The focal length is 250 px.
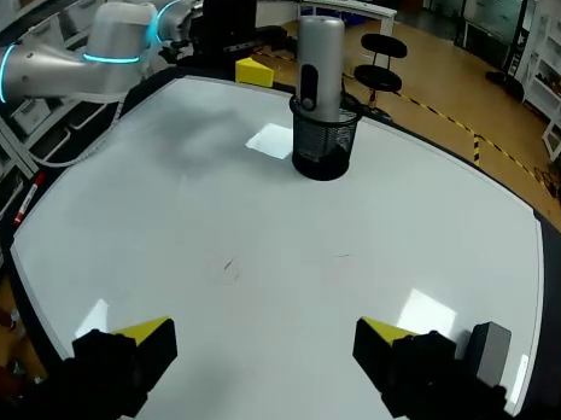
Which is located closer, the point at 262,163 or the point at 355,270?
the point at 355,270

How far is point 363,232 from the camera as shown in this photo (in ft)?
0.959

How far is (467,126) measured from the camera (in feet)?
5.772

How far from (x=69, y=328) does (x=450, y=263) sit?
0.496 meters

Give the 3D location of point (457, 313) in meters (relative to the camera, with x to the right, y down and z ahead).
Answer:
(0.212, 0.114, 0.226)

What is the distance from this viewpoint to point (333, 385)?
0.645ft

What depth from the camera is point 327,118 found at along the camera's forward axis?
0.923 feet

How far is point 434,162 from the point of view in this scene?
363 mm

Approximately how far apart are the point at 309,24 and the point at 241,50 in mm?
104

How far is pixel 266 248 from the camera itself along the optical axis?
28.3 centimetres

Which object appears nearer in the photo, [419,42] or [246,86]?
[246,86]

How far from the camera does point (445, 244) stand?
0.912 feet

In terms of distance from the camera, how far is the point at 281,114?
0.432 metres

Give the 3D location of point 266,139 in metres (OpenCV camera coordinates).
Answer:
(-0.022, -0.112, 0.390)

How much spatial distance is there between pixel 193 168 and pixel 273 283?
0.210 metres

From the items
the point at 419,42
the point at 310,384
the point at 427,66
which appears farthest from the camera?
the point at 419,42

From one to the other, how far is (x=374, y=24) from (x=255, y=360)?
18.086 ft

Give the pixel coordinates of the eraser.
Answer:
(486,350)
